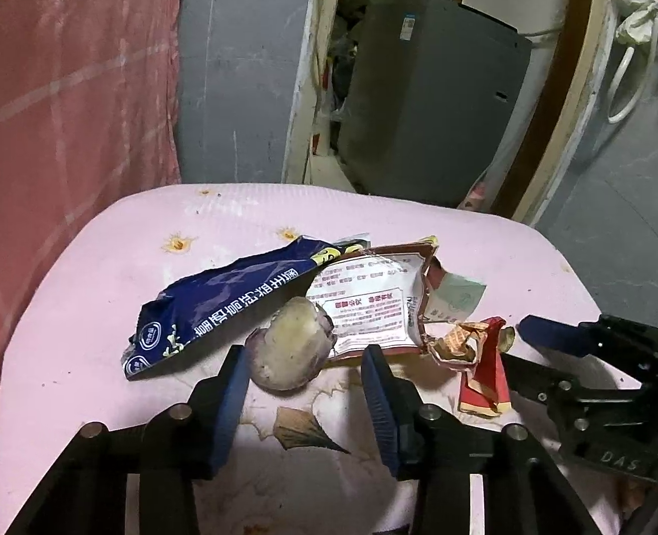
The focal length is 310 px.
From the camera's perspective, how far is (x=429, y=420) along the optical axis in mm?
70

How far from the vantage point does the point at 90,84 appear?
0.149 m

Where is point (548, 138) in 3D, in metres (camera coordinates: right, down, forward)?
(0.637, -0.367, 0.657)

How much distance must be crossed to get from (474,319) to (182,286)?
165 millimetres

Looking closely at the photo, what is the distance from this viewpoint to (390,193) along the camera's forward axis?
1124mm

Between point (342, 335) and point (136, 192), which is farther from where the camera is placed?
point (136, 192)

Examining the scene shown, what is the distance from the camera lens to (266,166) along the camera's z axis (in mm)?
572

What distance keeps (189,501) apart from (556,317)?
0.252 metres

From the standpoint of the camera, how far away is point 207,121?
47.1 cm

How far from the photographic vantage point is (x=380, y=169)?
104.9 cm

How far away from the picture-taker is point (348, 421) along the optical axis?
0.374ft

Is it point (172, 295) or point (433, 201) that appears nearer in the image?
point (172, 295)

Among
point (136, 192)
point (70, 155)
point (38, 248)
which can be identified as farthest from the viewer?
point (136, 192)

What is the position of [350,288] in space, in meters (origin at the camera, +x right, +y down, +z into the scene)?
(0.010, 0.010, 0.141)

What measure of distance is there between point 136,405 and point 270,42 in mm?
524

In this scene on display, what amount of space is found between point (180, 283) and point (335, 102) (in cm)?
145.9

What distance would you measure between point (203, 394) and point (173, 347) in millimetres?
28

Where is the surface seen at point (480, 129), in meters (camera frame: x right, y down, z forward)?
(0.568, -0.506, 0.958)

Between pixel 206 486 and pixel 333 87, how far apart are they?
1545 millimetres

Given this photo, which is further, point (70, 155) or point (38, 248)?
point (70, 155)

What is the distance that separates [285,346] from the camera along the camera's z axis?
0.116 m

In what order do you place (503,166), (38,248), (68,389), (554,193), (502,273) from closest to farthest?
(68,389), (38,248), (502,273), (554,193), (503,166)

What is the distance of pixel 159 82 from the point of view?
0.286 metres
